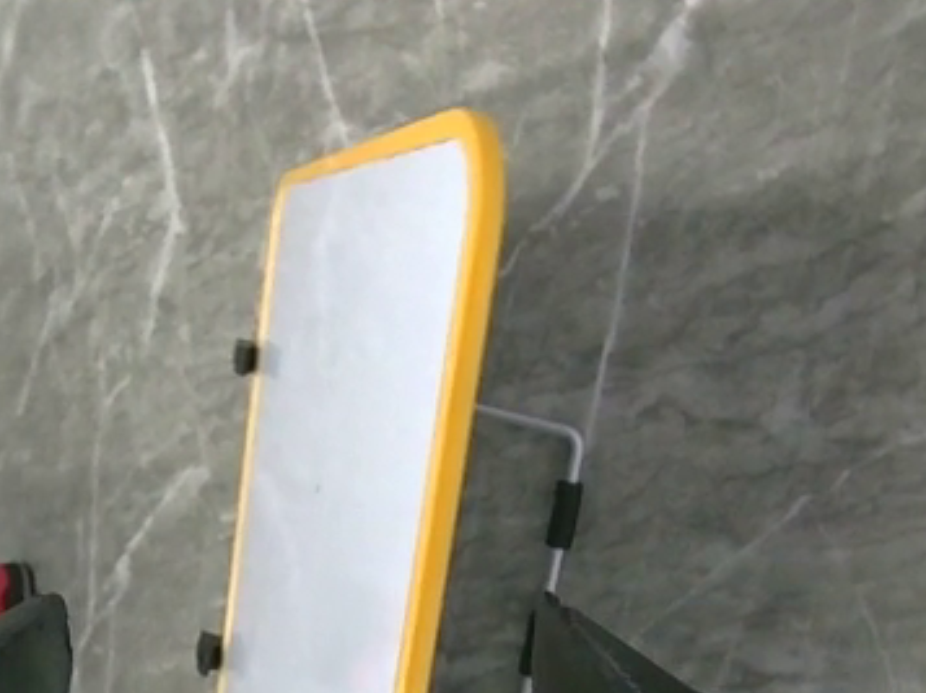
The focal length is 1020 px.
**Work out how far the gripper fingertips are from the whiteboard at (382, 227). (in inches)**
Estimated at 5.9 inches.

